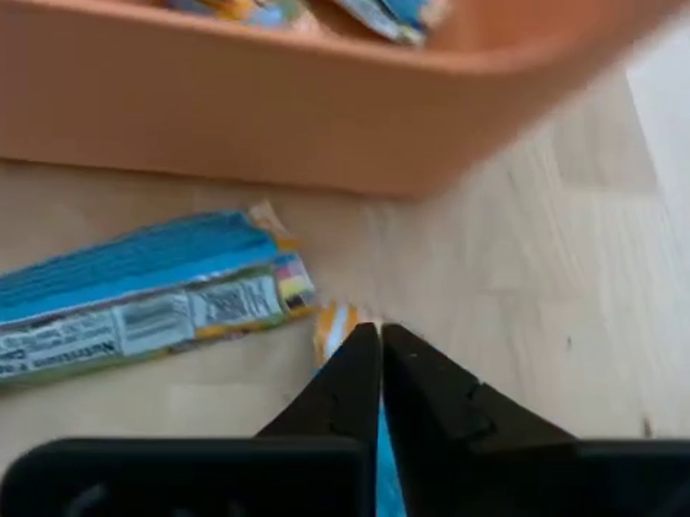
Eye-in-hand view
The tabletop at column 564, row 246 lies at roughly 7.0 in from the camera.
Comparing how far the point at column 689, row 66 and the point at column 228, row 174 are from the camera, the nearer is the point at column 228, row 174.
In camera coordinates, the point at column 44, row 387 has a depth of 4.7 in.
